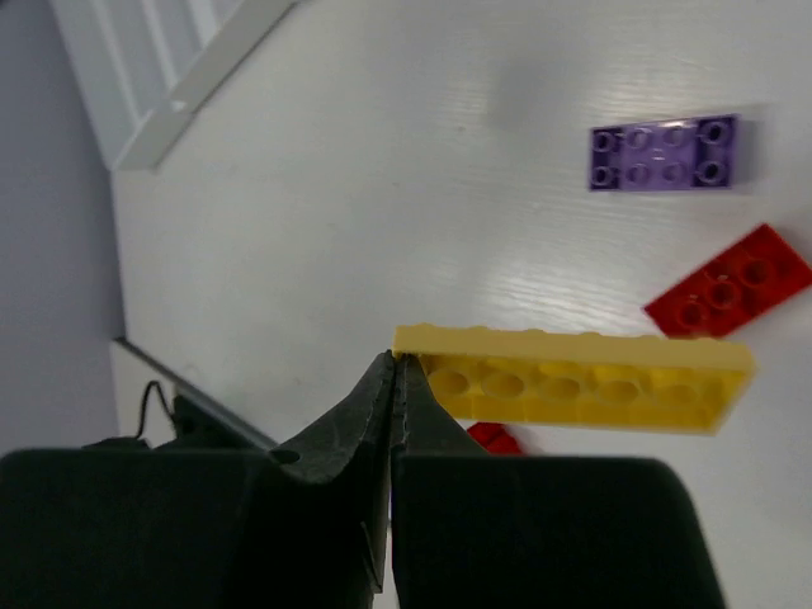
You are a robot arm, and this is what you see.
**Question:** which way does the red lego at 759,272 move in the image to get to the purple lego at 683,152, up or down?
**Answer:** up

**Question:** width of the purple lego at 683,152 more than 20 mm?
**Answer:** yes

**Question:** Along the camera's axes, how far is it from the purple lego at 683,152 to the yellow lego at 655,383 in each of left/right, up/down and forward/back? (Unit: millimetres) Positive means left and up and forward.
**Answer:** [50, -91, -76]

**Question:** The yellow lego at 655,383 is the target. Does the red lego at 759,272 need to go farther from the camera or closer to it to reach it? Answer with one word.
**Answer:** closer

